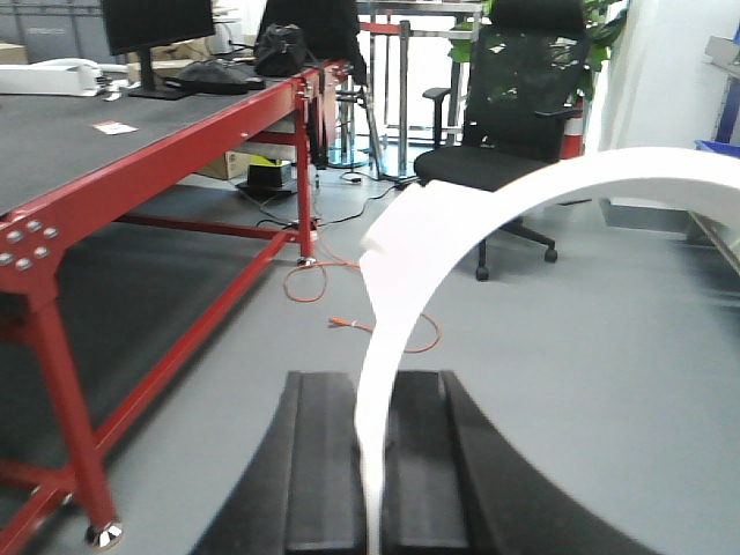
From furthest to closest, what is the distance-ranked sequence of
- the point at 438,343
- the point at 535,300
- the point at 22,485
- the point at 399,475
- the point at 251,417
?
the point at 535,300, the point at 438,343, the point at 251,417, the point at 22,485, the point at 399,475

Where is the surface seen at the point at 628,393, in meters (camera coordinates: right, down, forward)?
(0.780, 0.400, 1.733)

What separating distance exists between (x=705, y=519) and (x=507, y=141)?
1.70 metres

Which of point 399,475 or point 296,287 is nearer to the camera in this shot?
point 399,475

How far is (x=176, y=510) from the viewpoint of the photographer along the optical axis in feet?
4.52

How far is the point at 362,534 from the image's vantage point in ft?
0.24

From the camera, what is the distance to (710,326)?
2035 millimetres

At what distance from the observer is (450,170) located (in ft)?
7.51

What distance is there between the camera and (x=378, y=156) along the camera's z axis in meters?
3.32

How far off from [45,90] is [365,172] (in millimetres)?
1992

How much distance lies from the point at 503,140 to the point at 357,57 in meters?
0.75

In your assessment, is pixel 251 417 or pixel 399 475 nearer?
pixel 399 475

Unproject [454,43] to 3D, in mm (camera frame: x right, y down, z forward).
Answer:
(483, -1222, 3221)

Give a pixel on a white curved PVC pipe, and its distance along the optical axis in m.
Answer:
[520, 198], 0.099 m

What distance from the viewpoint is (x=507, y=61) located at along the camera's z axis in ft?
8.29

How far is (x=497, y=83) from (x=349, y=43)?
67.8cm

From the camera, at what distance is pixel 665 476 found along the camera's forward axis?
1459mm

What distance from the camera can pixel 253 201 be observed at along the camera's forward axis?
3.07 m
